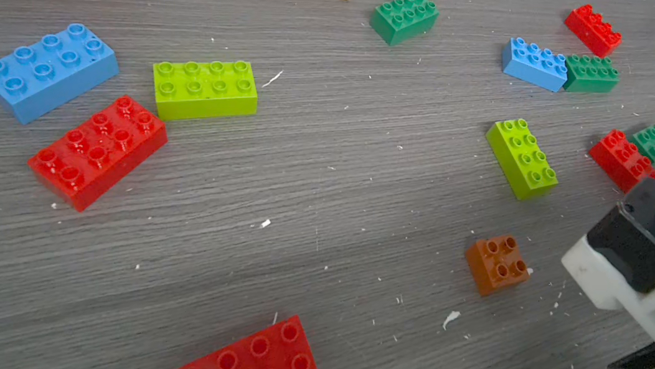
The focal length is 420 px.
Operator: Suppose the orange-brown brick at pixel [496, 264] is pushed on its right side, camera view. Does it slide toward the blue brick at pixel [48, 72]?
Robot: Yes.
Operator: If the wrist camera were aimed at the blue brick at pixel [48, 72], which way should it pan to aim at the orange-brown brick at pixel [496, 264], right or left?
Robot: Right.
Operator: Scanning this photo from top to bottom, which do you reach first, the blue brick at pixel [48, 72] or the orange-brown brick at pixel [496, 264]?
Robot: The blue brick.
